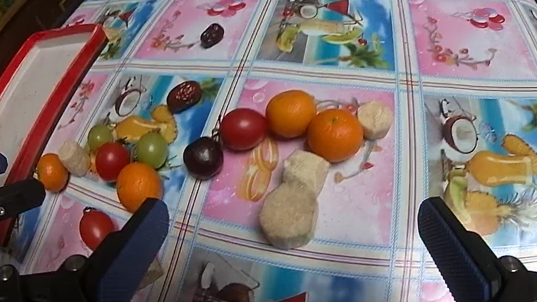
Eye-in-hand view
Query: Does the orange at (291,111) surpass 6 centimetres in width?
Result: No.
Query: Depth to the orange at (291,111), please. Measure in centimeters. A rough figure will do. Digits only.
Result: 19
